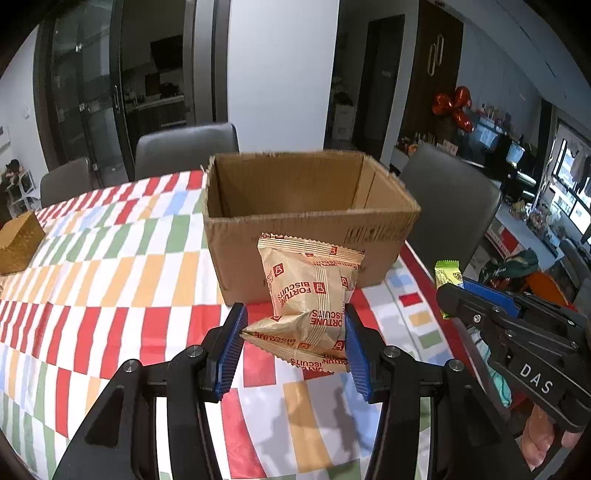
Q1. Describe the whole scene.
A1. A table covered with a colourful striped and checked cloth stands in a room with dark grey chairs around it. An open cardboard box sits on the table, with a shiny orange and cream snack packet in front of it between black and blue gripper jaws. Behind are glass-panelled doors, a white wall and some red balloons, and another black robotic arm reaches in from the right.

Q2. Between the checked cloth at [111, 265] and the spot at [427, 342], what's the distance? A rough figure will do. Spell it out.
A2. Five hundred thirty-eight millimetres.

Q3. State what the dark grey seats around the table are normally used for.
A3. Sitting on.

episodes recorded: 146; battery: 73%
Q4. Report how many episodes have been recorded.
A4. 146 episodes

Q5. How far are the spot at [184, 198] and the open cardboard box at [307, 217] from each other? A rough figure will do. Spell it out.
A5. Three hundred ninety-six millimetres.

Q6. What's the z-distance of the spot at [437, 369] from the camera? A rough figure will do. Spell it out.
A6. Sixty-six millimetres.

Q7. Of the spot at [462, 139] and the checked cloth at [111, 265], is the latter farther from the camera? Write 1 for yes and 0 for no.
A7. 0

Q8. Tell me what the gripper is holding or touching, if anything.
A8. The gripper has an orange and cream snack packet between its blue-tipped jaws.

